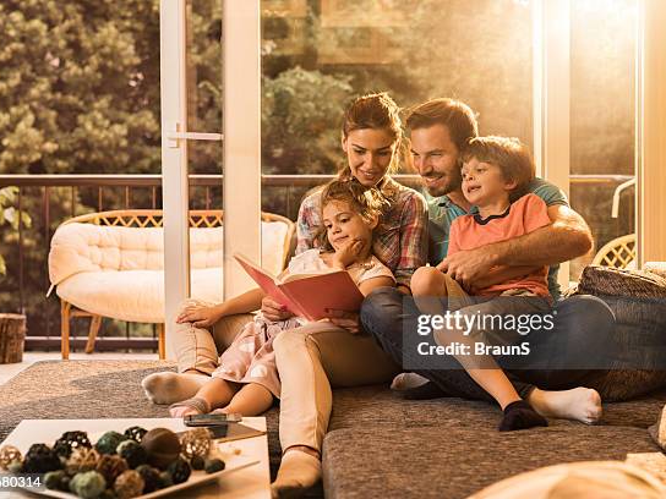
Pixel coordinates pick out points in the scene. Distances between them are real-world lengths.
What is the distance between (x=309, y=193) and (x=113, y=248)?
2247mm

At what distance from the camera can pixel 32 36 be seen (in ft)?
26.6

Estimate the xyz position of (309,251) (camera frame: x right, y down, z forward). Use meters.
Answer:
(-0.06, 0.00, 2.81)

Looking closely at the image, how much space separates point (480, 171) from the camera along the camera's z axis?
2.58 m

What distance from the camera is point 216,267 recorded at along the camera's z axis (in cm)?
334

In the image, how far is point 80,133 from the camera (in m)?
8.32

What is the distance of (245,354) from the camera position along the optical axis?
2626 mm

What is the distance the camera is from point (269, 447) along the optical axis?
2246 mm

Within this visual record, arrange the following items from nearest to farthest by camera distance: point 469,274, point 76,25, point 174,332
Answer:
point 469,274 → point 174,332 → point 76,25

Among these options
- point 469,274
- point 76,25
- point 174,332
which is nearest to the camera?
point 469,274

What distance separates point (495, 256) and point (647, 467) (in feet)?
2.49

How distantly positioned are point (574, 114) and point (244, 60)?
1.03m

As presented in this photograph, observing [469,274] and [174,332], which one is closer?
[469,274]

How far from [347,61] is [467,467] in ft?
5.81

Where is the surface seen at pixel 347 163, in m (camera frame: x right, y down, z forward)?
(0.04, -0.26, 3.15)

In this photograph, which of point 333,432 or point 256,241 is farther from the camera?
point 256,241

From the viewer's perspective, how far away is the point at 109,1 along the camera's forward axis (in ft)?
26.7

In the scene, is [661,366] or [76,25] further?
[76,25]

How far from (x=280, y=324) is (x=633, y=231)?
48.5 inches

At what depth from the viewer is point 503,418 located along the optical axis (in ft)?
6.93

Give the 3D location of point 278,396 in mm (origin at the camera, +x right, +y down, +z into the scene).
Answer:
(-126, 341, 2451)

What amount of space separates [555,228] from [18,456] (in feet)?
4.36

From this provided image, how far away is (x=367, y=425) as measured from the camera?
222cm
